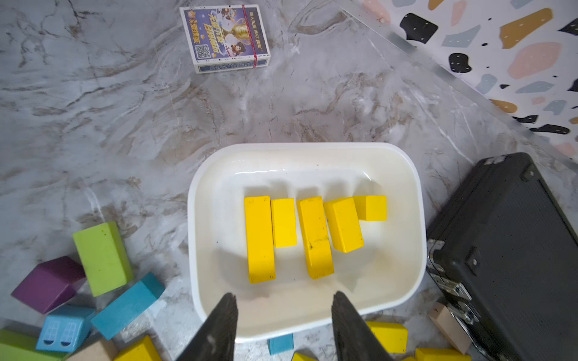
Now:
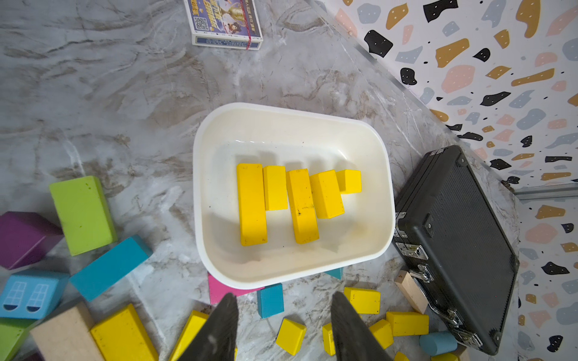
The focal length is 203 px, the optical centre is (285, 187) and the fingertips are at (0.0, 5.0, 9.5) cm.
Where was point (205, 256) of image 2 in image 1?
[198, 302]
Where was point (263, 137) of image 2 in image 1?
[272, 166]
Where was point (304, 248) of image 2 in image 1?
[317, 282]
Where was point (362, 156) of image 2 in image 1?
[389, 178]
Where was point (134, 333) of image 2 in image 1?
out of view
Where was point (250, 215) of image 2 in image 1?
[256, 252]
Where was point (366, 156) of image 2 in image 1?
[394, 178]
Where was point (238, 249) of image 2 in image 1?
[246, 285]
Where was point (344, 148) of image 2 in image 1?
[368, 168]
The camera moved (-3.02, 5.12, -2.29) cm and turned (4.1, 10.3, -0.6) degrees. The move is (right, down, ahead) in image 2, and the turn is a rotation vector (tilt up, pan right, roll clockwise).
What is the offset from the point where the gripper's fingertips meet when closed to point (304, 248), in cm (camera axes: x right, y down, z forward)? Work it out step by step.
In image 1: (317, 282)
Lens distortion: small
Corrected for the turn = (317, 282) rotated by (-4.1, -10.3, 0.6) degrees = (280, 299)
Shift in y = 299 - 248 = 51 px
Pixels from centre = 299 - 187 = 112 px
Depth = (focal length · move down - pixels from centre · move ahead) / shift = (203 · 5.12 - 112 · (-2.29)) / 51 = (1039.36 - (-256.48)) / 51 = 1295.84 / 51 = 25.4 cm
Right of the camera ≈ 2.3 cm
Down from the camera ≈ 7.1 cm
Offset = (right, down, depth) - fingertips = (2.3, 7.1, 25.4) - (0.0, 5.0, 9.5) = (2.3, 2.1, 15.9) cm
Between the fingers? no
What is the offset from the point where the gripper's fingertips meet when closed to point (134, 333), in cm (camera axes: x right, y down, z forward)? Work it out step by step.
In image 1: out of view, so can't triangulate
Depth by eye ≈ 18.1 cm
Right of the camera ≈ -13.6 cm
Down from the camera ≈ 12.2 cm
Offset = (right, down, depth) - fingertips = (-13.6, 12.2, 18.1) - (0.0, 5.0, 9.5) = (-13.6, 7.2, 8.6) cm
Between the fingers? no
